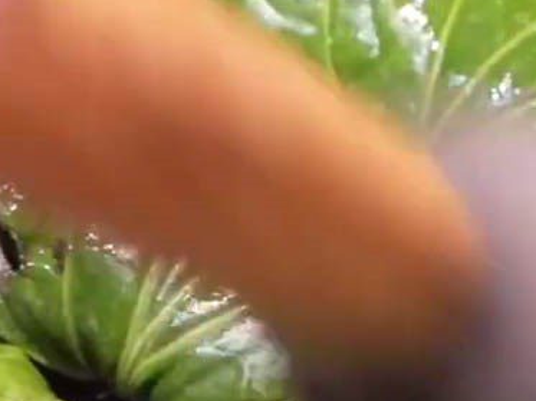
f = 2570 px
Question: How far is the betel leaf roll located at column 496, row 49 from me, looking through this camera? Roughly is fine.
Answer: 28 cm

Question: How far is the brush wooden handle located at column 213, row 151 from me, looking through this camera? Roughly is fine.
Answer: 20 cm

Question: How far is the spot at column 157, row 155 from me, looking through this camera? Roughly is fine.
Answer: 19 cm

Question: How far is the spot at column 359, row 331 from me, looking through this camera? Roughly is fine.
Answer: 22 cm

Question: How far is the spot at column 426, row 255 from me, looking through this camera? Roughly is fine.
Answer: 22 cm

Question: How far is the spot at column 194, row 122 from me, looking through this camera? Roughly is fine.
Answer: 19 cm

